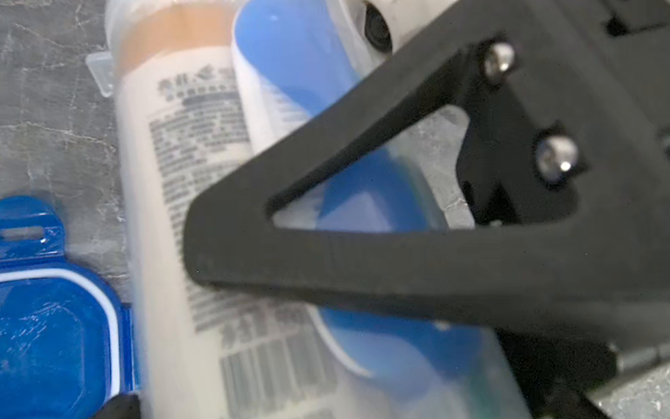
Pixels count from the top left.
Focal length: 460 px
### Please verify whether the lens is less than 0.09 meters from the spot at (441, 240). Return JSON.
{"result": true}

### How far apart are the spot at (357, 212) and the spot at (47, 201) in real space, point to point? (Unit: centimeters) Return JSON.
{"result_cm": 17.7}

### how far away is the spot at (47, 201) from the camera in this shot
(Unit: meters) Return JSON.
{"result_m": 0.209}

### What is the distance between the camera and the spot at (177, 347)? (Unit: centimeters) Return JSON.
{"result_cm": 8.5}

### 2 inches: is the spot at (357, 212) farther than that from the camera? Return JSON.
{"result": true}

